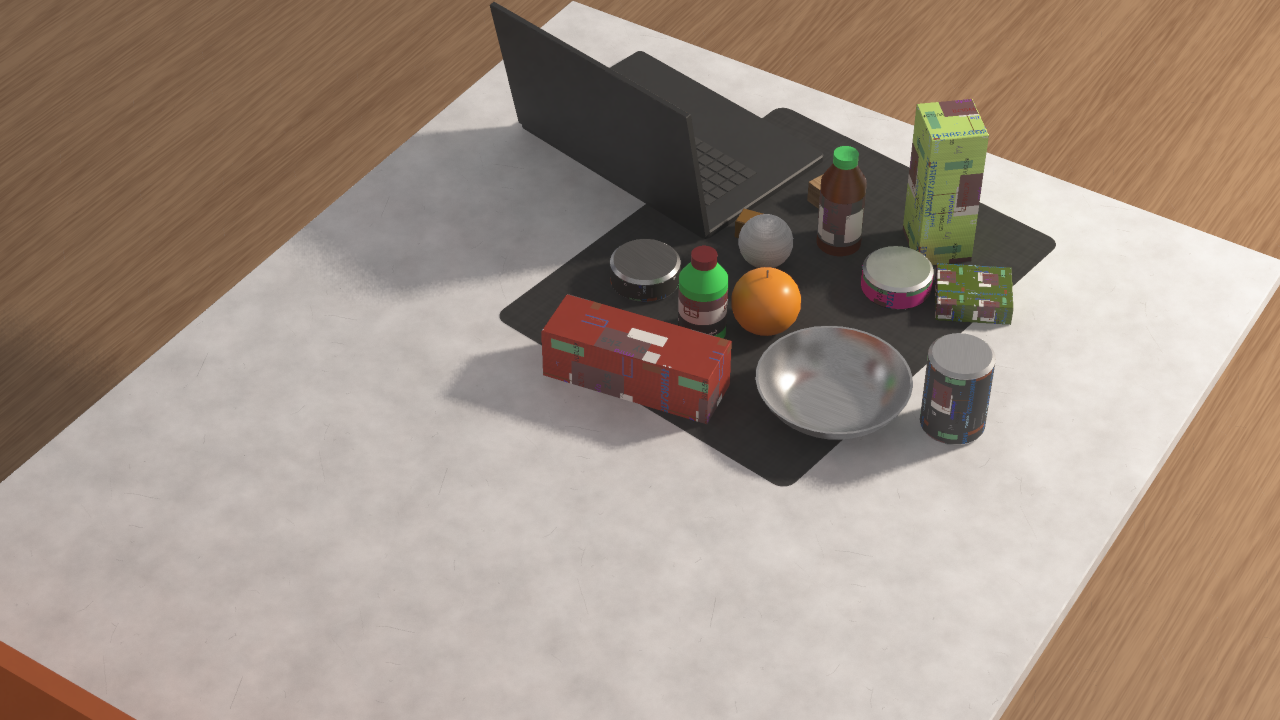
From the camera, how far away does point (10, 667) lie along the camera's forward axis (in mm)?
1830

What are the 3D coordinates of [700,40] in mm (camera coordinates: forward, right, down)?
(4145, 117, -615)

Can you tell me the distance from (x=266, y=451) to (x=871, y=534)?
2.224 ft

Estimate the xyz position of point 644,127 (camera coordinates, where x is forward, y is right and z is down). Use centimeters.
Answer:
(259.6, 0.5, -28.0)

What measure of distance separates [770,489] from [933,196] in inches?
17.44

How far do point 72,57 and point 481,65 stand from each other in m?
0.780

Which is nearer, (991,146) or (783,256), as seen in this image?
(783,256)

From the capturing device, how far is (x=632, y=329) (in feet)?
8.037

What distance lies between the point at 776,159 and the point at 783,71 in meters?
1.331

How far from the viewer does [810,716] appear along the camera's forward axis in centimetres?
213.8

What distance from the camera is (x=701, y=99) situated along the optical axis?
287.0 centimetres

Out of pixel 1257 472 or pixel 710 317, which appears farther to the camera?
pixel 1257 472

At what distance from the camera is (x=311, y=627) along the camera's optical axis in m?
2.220

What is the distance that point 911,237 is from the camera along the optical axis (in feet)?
8.698

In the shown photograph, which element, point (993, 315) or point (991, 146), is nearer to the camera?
point (993, 315)

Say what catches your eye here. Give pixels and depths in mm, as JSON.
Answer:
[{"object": "can", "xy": [957, 388], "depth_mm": 2351}]

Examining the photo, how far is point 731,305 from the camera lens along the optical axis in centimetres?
253.4

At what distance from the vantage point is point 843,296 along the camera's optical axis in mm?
2599
